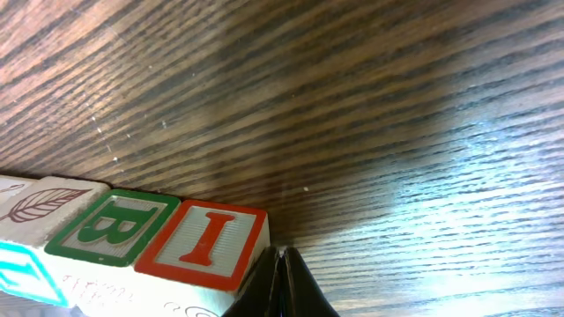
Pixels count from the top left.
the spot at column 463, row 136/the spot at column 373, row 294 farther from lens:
The spot at column 373, row 294
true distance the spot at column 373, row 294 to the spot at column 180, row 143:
3.3 inches
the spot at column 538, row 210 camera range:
2.7 inches
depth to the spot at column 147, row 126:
3.4 inches
